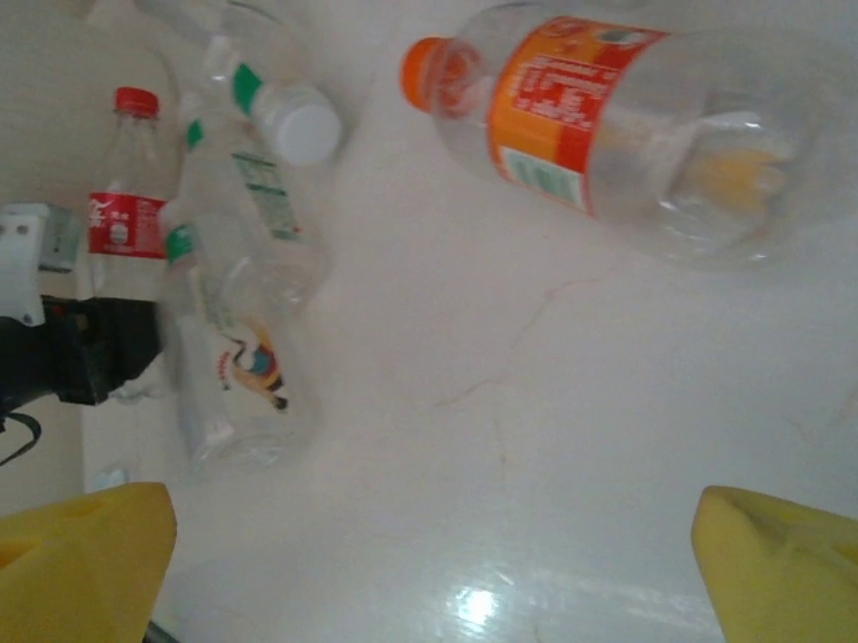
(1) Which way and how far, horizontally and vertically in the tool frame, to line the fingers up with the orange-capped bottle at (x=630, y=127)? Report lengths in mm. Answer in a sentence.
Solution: To center the orange-capped bottle at (x=630, y=127) on the tool axis, the gripper moves 51 millimetres right and 56 millimetres up.
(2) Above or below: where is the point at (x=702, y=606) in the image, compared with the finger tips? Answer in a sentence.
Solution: In the image, the point at (x=702, y=606) is below the finger tips.
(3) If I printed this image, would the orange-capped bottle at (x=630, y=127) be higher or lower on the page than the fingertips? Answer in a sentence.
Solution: In the image, the orange-capped bottle at (x=630, y=127) appears higher than the fingertips.
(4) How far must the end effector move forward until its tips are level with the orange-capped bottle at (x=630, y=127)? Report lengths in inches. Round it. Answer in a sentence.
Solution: To be level with the orange-capped bottle at (x=630, y=127), the gripper must still advance 3 inches.
